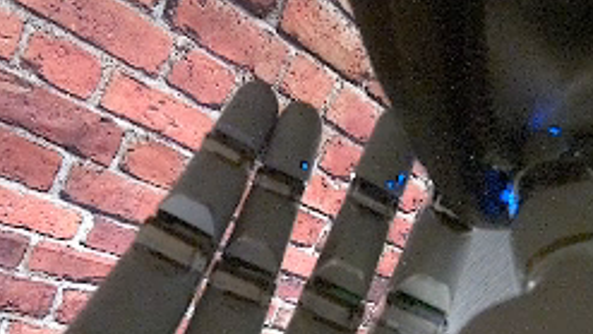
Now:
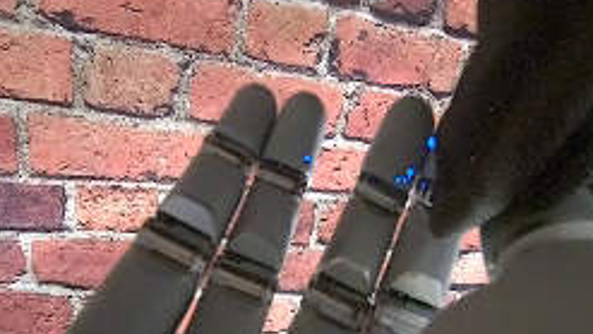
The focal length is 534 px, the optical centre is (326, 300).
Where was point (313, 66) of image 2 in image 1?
[149, 5]
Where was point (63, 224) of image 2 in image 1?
out of view
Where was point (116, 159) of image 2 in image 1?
out of view
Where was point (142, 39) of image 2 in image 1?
out of view
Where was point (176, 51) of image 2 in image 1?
out of view
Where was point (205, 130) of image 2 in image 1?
[24, 17]
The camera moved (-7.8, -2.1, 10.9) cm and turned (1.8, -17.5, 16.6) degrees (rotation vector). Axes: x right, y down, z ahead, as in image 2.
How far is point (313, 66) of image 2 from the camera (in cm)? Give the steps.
Match in image 1: (149, 5)
Lens distortion: small, but non-square pixels can throw off triangulation
Depth by eye ~ 60.5 cm
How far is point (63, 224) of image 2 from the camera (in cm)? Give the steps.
Match in image 1: out of view, so can't triangulate
Depth by eye ~ 60.3 cm
